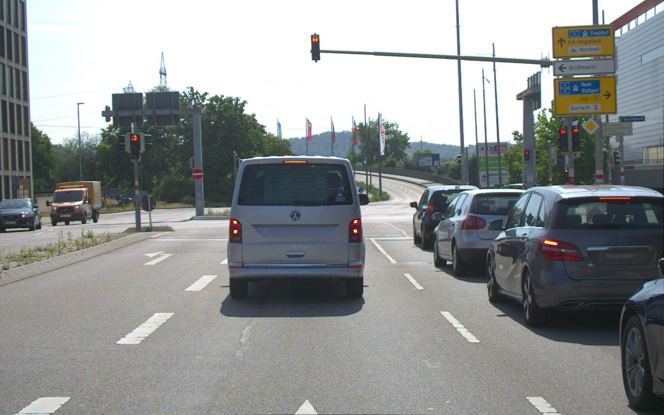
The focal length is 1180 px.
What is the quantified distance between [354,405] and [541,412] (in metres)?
1.30

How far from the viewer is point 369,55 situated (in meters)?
37.9

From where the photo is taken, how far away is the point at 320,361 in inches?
414

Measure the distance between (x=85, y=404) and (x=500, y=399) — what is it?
298cm

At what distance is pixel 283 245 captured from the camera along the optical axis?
1566 cm

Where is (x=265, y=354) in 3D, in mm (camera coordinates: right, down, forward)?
(-604, 1401, 11058)

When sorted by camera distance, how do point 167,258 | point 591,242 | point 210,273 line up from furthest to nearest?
point 167,258 → point 210,273 → point 591,242

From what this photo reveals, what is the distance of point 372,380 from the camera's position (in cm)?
956

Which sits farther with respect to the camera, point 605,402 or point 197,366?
point 197,366

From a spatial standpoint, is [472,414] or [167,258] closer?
[472,414]

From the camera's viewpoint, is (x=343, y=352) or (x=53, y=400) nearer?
(x=53, y=400)

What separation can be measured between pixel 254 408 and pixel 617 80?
31.3 meters

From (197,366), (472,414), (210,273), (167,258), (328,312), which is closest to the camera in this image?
(472,414)

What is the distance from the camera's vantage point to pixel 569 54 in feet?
124

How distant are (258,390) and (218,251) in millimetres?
19429

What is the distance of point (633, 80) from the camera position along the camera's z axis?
37.6m

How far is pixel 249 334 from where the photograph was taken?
12.5 m

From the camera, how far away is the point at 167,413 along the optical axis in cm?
801

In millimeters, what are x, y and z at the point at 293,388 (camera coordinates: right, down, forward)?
(-280, 1400, 9029)

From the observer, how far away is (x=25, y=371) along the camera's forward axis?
993 centimetres

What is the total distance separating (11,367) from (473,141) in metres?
56.0

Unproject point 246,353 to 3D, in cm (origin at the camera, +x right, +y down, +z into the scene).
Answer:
(-78, 139, 1106)

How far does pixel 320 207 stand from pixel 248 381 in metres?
6.43
